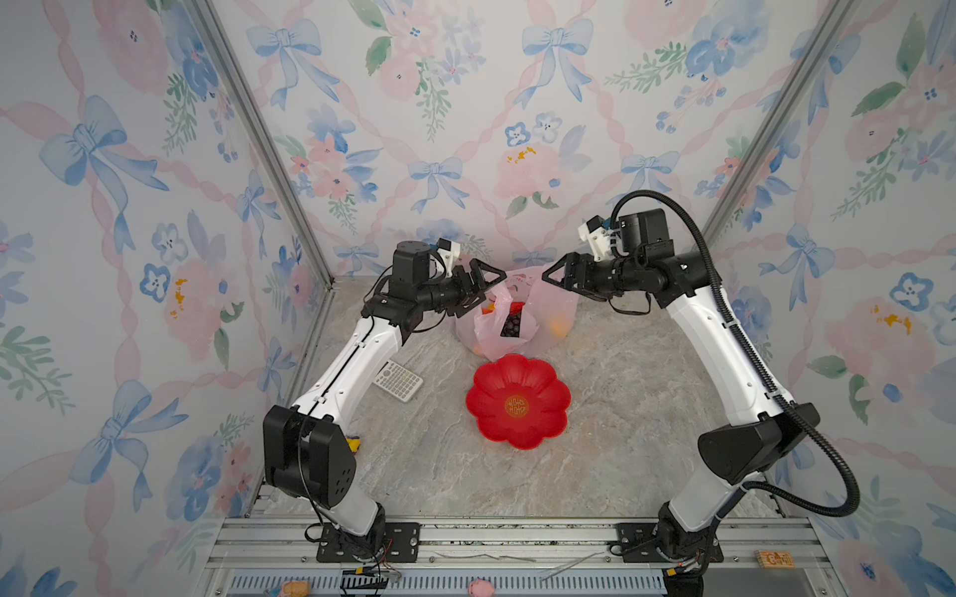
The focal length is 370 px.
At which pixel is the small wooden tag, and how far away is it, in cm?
(771, 559), 73.2 cm
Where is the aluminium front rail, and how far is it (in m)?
(771, 555), 0.734 m
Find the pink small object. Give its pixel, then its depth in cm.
(479, 587), 69.3 cm
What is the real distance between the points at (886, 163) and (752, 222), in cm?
33.2
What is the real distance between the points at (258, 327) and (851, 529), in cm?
130.9
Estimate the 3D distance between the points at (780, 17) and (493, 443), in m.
1.081
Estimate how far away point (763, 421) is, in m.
0.442
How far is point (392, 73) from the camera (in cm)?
82.4
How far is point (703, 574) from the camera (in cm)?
71.3
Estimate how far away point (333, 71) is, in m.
0.825
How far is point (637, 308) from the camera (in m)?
1.173
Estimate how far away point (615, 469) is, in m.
0.859
